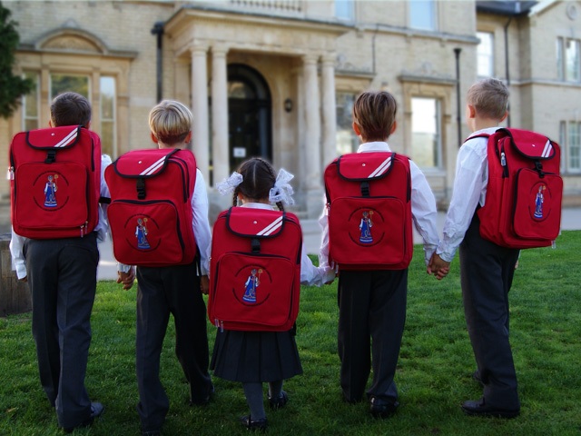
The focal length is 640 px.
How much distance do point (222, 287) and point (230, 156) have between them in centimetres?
1500

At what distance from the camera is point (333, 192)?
12.1 feet

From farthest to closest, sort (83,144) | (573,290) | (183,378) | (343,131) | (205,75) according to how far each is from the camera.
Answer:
(343,131), (205,75), (573,290), (183,378), (83,144)

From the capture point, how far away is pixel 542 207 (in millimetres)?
3685

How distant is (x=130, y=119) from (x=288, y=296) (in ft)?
46.8

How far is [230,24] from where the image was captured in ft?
52.6

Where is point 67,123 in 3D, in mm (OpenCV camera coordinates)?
(-1307, -551, 3723)

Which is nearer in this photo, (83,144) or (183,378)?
(83,144)

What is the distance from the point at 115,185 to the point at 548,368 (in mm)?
3219

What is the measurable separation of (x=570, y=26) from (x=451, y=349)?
85.7 ft

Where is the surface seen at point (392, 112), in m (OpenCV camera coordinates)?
(0.61, -0.63, 3.81)

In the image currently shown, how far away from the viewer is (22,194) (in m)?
3.51

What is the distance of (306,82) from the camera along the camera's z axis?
17.2m

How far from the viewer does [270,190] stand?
363cm

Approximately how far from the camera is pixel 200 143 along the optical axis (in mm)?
15760

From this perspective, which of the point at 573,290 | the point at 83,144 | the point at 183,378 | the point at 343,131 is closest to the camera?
the point at 83,144

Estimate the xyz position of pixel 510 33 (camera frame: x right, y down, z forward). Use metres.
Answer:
(8.86, -7.44, 25.75)

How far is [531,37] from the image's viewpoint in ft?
83.5

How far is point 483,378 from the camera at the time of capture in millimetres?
3787

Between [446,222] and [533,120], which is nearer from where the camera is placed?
[446,222]

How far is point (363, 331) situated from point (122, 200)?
161cm

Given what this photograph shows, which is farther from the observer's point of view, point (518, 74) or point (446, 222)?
point (518, 74)

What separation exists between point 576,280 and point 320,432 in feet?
15.5
